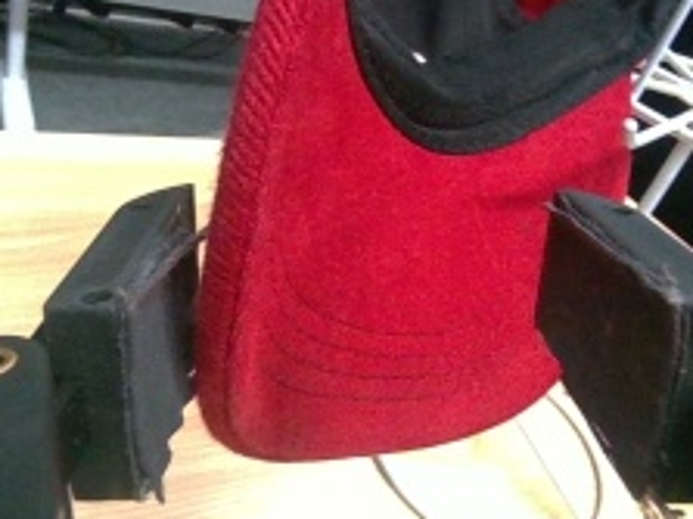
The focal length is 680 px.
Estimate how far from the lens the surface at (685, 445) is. I'd say 0.079 meters.
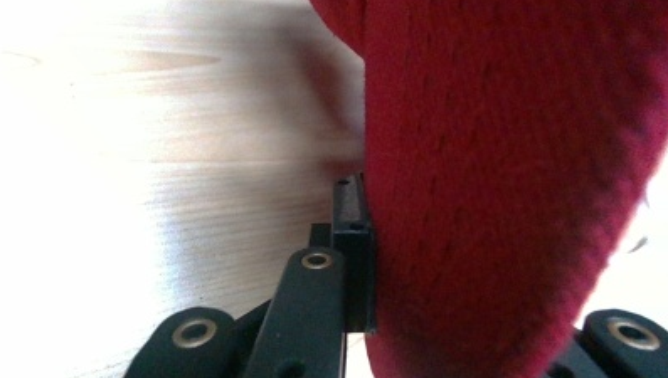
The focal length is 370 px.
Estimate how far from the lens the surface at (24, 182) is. I'd say 0.124 meters.
